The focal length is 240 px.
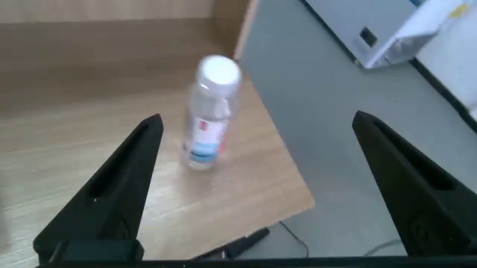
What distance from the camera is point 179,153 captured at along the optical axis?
1.336 ft

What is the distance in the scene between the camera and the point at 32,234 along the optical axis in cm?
29.5
